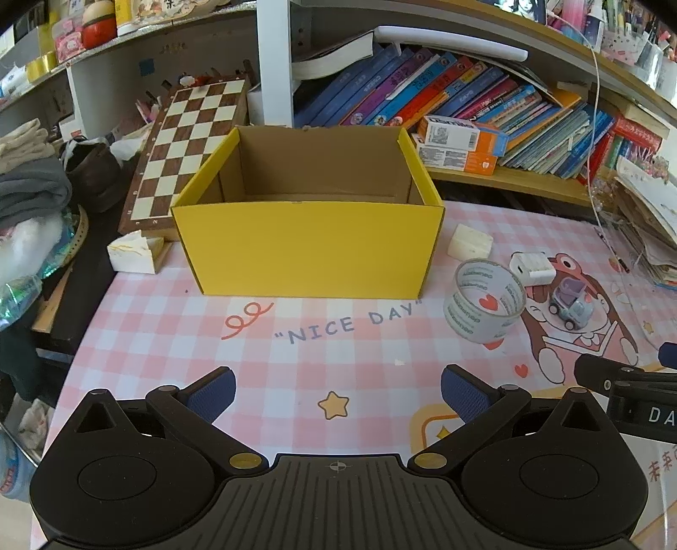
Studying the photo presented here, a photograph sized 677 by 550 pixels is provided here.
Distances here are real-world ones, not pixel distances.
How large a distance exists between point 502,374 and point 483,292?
0.355 ft

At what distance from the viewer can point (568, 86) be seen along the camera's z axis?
41.0cm

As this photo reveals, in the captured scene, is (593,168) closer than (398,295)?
No

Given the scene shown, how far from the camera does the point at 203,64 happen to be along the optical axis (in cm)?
52.7

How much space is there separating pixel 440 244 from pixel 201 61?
650mm

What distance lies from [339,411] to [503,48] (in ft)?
1.557

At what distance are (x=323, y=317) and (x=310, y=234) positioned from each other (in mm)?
89

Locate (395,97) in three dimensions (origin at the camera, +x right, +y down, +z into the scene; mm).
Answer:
(90, -314, 434)

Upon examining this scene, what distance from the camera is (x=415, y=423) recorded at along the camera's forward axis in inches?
9.56

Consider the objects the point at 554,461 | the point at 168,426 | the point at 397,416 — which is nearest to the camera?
the point at 554,461

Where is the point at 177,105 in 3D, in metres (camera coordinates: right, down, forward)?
(-0.261, -0.302, 0.395)

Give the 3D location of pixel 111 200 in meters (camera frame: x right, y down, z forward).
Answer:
(-0.330, -0.132, 0.358)

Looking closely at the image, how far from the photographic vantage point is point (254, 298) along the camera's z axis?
32.9cm

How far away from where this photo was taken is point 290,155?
1.365ft

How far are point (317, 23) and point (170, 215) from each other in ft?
1.645

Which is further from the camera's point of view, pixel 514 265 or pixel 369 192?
pixel 369 192

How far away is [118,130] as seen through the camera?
486 millimetres

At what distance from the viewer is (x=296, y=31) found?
1.556 ft

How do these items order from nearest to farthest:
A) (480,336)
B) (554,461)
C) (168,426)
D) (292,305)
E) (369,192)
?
1. (554,461)
2. (168,426)
3. (480,336)
4. (292,305)
5. (369,192)

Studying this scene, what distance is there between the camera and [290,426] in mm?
239

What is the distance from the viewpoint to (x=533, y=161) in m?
0.492

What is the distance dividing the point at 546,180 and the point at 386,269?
45.7 cm

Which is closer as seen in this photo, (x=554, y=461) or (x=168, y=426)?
(x=554, y=461)
